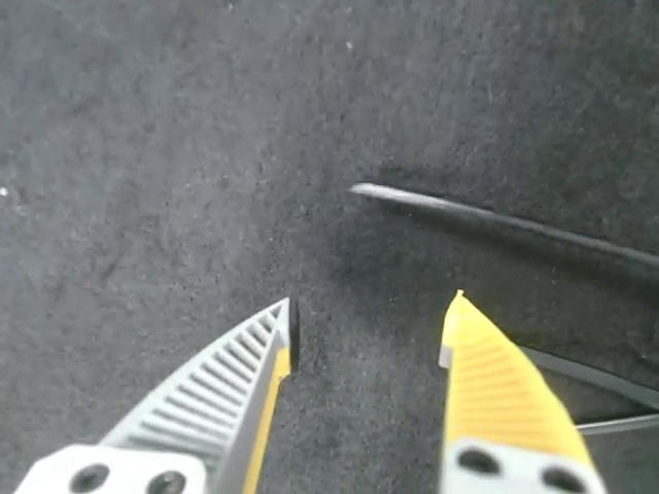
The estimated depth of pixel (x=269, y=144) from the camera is 13 cm.
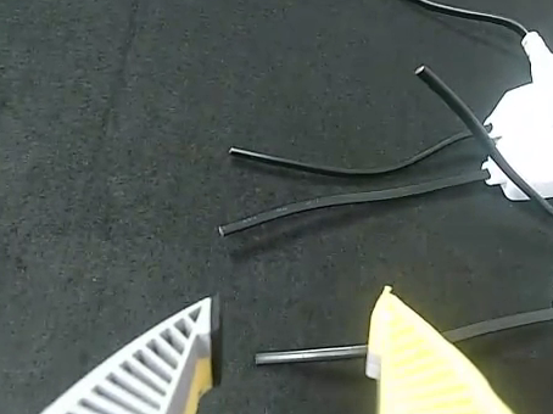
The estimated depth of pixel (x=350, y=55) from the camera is 31 cm.
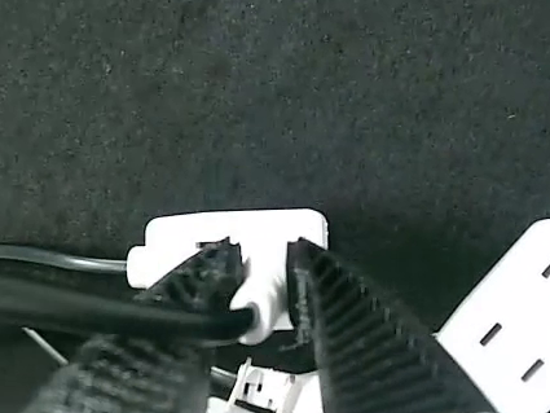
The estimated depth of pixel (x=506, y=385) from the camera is 14 cm.
